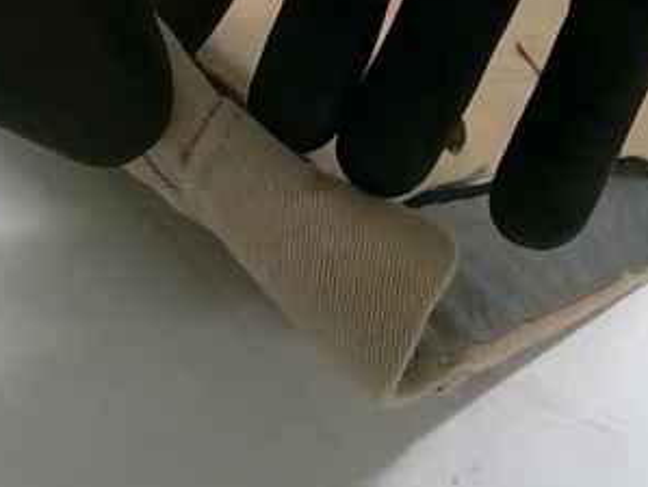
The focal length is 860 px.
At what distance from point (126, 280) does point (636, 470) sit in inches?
5.03

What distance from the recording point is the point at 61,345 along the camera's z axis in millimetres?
145

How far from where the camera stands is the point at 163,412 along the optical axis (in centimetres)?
14.7

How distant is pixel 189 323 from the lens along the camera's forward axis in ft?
0.528

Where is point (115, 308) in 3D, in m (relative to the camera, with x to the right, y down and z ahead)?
(-0.038, 0.012, 0.155)

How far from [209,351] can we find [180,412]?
15mm

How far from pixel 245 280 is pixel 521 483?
0.236 ft

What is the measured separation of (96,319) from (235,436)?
0.106ft

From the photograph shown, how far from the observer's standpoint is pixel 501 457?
0.184m

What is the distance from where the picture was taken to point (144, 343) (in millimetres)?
153

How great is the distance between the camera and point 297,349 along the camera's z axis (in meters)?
0.172

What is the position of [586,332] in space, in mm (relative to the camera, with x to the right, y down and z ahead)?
(70, 24, 233)

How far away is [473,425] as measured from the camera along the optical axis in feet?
0.610

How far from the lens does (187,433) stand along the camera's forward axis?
5.78 inches

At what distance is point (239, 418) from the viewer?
0.154 meters

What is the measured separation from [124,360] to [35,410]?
0.019 metres

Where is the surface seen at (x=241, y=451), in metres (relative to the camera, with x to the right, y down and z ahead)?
(-0.015, 0.036, 0.151)

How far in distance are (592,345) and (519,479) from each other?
2.37 inches
